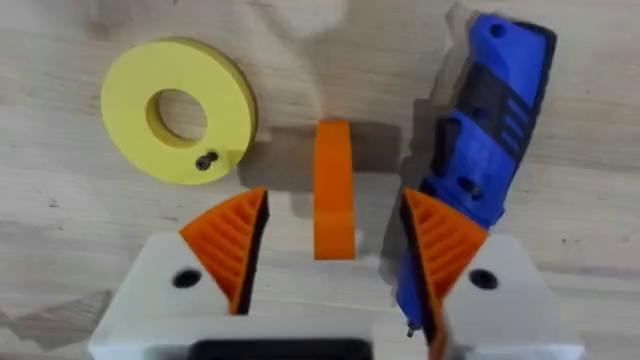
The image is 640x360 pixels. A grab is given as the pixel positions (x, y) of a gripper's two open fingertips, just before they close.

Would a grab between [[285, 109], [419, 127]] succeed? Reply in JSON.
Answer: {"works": false, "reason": "misses"}

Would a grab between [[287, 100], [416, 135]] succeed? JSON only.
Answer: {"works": false, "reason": "misses"}

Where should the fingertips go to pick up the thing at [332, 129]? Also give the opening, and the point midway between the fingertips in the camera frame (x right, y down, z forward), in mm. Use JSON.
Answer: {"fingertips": [[294, 190], [373, 190]], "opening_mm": 41, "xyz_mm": [5, 8, 189]}

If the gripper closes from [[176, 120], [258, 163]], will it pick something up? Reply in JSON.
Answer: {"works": true}

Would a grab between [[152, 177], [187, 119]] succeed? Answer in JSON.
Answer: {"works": true}

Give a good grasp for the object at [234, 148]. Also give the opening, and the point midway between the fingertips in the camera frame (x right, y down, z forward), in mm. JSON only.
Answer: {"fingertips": [[112, 39], [180, 109]], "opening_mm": 52, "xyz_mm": [-105, -59, 217]}

